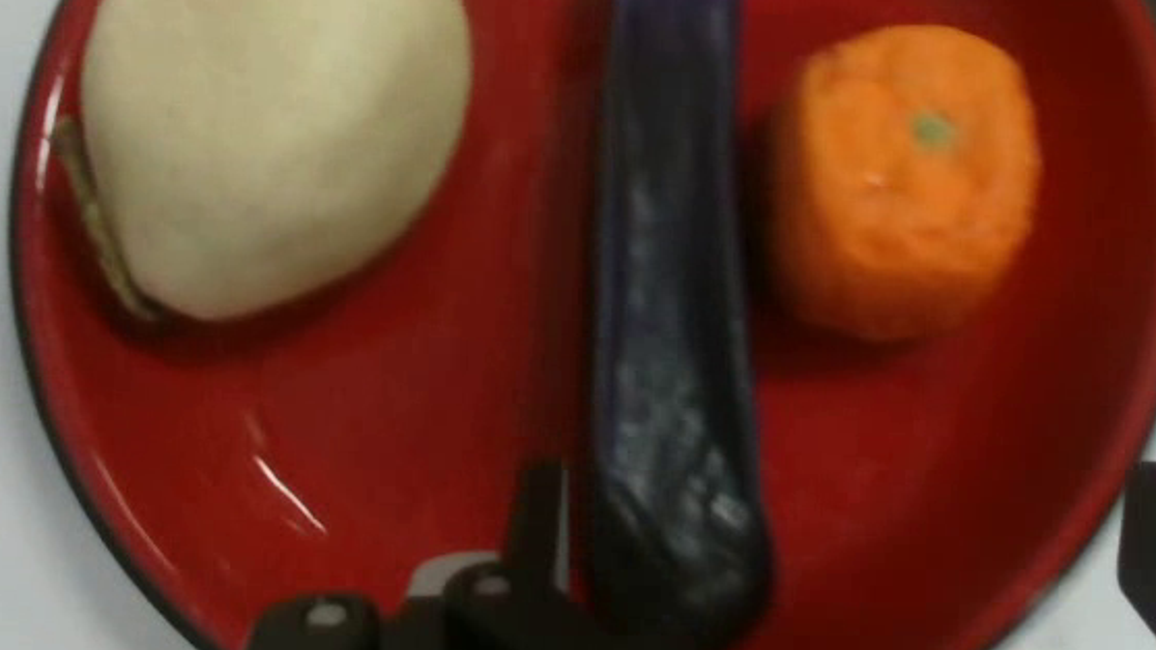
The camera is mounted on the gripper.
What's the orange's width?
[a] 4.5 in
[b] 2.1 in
[b]
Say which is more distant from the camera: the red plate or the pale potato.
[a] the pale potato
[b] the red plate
[b]
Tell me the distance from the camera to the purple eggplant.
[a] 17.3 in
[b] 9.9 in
[b]
